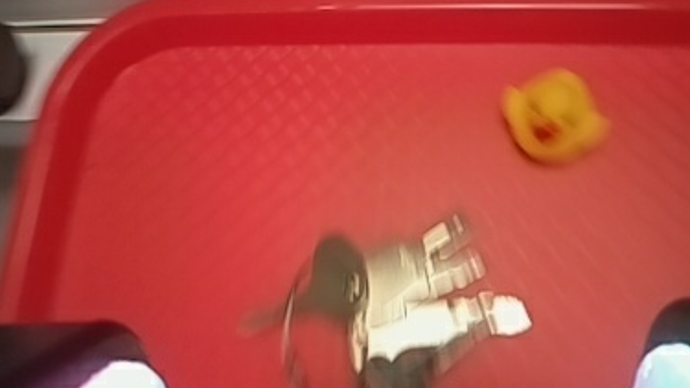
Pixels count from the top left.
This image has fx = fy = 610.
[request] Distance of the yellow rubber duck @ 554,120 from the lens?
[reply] 21.0 cm
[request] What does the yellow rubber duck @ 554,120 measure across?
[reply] 3.1 cm
